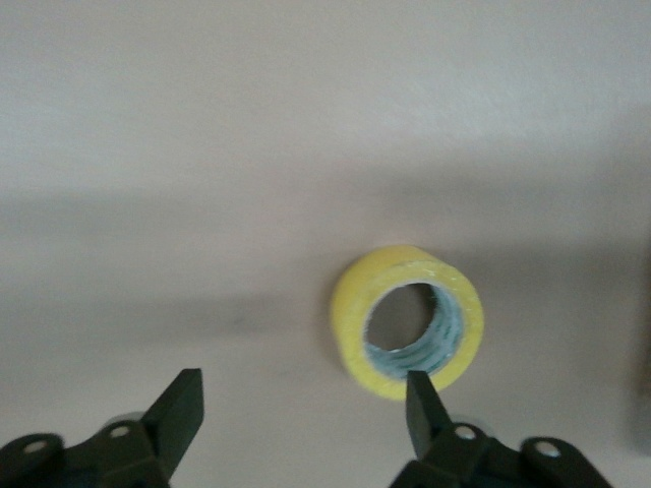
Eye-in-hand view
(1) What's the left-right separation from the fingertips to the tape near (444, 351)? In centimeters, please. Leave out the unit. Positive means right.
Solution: +10.0
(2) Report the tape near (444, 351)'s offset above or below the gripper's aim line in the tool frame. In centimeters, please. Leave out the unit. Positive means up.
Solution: -3.1
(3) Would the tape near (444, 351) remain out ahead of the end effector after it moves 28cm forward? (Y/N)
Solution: N
